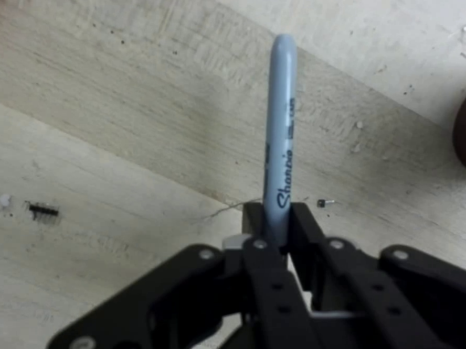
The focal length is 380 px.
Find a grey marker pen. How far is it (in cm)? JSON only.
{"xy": [279, 139], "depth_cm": 15.6}
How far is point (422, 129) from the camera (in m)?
0.217
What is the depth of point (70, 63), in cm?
19.3
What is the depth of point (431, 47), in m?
0.205
